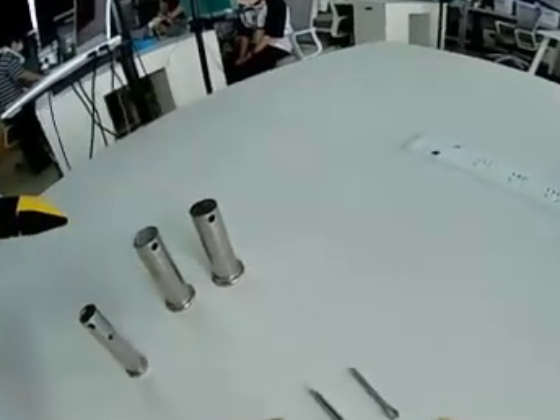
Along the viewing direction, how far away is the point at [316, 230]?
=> Approximately 28.5 cm
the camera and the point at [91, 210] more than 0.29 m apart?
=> Yes
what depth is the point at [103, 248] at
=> Approximately 32.4 cm
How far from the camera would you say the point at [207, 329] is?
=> Approximately 22.4 cm
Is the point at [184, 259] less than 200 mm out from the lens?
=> No
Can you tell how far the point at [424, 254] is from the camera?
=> Approximately 24.3 cm
